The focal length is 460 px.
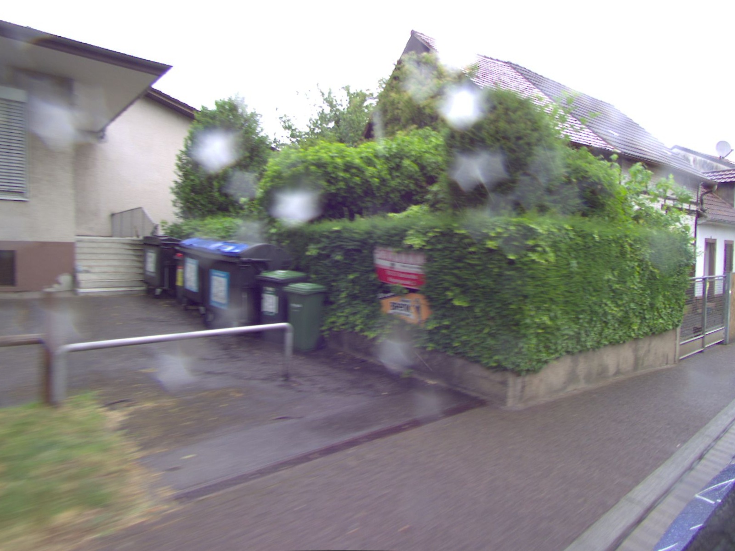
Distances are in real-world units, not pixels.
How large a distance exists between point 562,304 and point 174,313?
22.0 feet

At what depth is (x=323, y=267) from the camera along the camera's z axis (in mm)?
6990

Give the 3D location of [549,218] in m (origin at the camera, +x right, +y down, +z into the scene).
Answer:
(1.88, -0.57, 4.83)

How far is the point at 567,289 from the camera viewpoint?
5.07 meters

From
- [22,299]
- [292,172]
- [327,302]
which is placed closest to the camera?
[327,302]

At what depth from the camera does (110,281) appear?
34.1ft

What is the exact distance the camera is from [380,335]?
6.14m

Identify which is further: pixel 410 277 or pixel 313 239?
pixel 313 239

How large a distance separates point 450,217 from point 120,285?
8.74m

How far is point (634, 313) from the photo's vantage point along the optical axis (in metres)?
6.33

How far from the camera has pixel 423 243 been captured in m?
5.36

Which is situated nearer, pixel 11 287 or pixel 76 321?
pixel 76 321

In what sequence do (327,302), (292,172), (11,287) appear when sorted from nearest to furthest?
(327,302) < (292,172) < (11,287)

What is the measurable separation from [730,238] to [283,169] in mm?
20574

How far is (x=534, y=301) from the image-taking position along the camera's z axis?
4656 mm

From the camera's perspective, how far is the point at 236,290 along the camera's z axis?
7025mm

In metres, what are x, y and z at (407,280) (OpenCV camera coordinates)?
(0.50, 0.06, 5.78)

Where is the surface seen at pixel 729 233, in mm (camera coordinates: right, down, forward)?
(15279, -1693, 20107)

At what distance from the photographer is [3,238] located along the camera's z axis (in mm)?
9555

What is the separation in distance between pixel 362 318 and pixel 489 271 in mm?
2118

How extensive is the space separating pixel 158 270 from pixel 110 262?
8.05 ft

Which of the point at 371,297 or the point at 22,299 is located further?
the point at 22,299

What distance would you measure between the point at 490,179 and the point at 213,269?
15.3 feet
